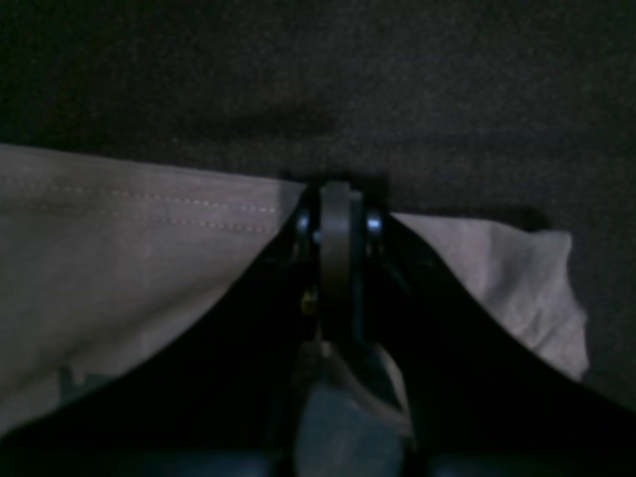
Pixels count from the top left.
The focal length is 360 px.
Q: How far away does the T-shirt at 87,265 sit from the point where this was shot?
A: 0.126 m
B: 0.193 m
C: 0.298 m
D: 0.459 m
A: A
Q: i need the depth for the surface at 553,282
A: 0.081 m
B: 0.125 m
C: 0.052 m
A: B
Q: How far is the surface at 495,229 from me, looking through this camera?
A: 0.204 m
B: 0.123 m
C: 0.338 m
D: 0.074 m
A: B
